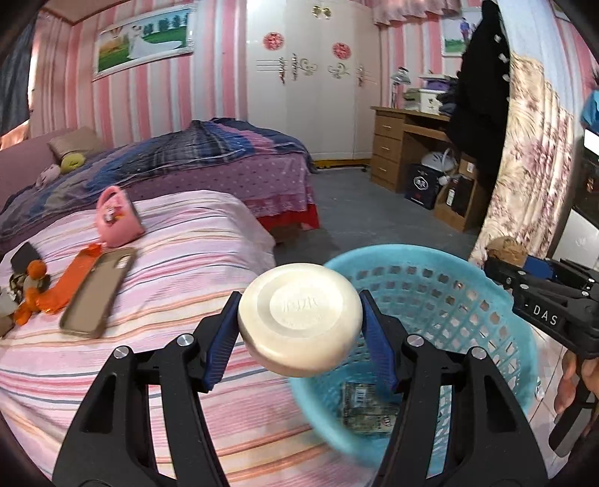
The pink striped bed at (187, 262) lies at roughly twenty-four centimetres from the camera.
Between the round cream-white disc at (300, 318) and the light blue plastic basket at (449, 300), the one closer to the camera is the round cream-white disc.
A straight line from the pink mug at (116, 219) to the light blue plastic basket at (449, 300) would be forty-seven centimetres long.
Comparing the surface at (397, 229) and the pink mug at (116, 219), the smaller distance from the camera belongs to the pink mug at (116, 219).
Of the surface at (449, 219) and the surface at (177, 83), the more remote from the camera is the surface at (177, 83).
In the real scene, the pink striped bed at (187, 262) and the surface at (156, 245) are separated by seven centimetres, point to point.
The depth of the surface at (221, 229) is thirty-two centimetres.
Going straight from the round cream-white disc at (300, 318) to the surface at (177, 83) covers two hundred ninety-four centimetres.
